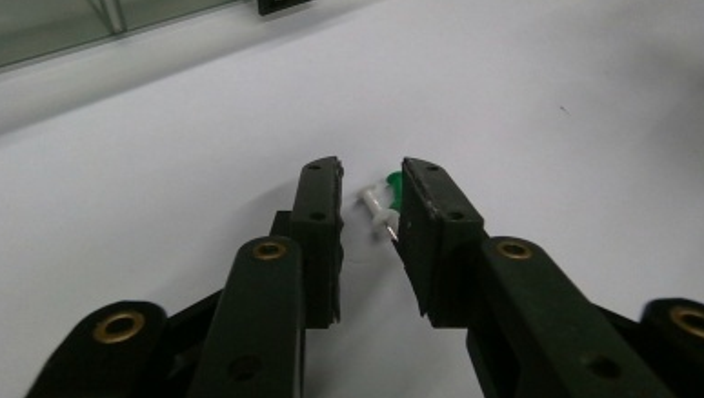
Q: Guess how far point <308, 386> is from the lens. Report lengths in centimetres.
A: 9.5 centimetres
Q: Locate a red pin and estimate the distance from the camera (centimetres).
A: This image doesn't seem to have a red pin in it.
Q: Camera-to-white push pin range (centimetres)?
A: 11.8 centimetres
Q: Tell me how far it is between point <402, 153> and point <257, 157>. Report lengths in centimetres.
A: 4.8 centimetres
